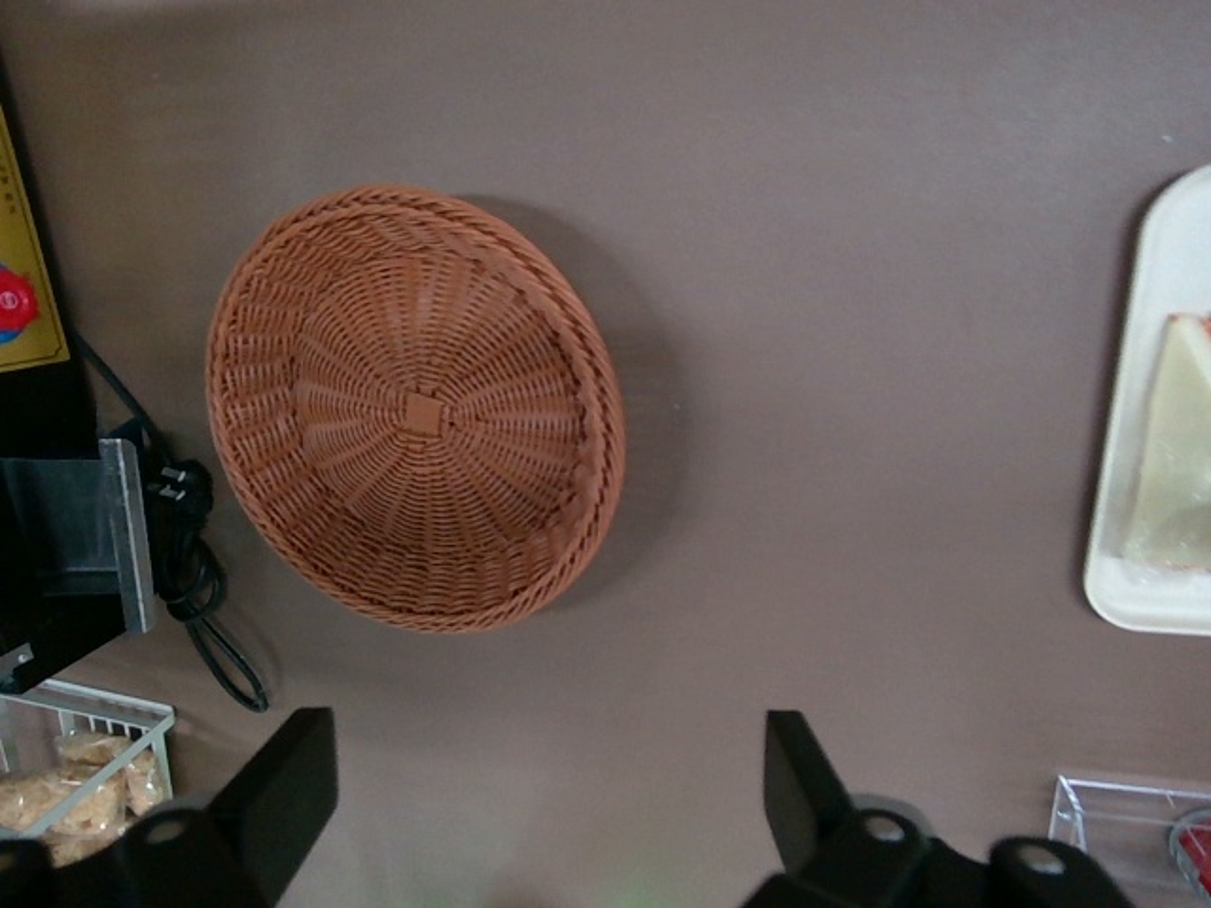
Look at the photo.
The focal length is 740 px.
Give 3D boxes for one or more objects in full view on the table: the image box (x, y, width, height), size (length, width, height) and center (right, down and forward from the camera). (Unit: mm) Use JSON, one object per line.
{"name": "brown wicker basket", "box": [206, 185, 418, 447], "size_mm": [282, 281, 60], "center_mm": [-124, -23, 495]}

